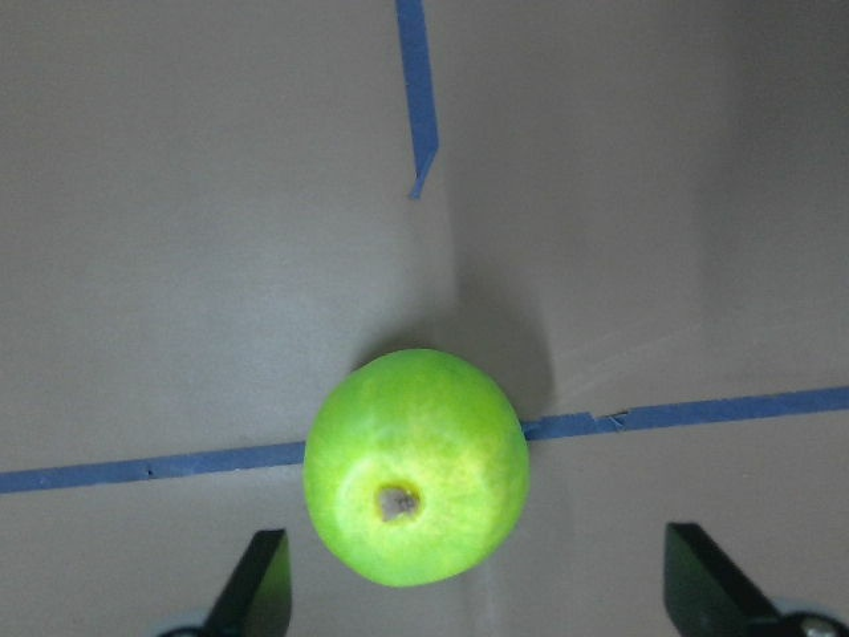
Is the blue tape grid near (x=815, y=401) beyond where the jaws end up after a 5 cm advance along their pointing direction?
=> Yes
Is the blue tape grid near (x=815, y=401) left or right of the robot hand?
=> right
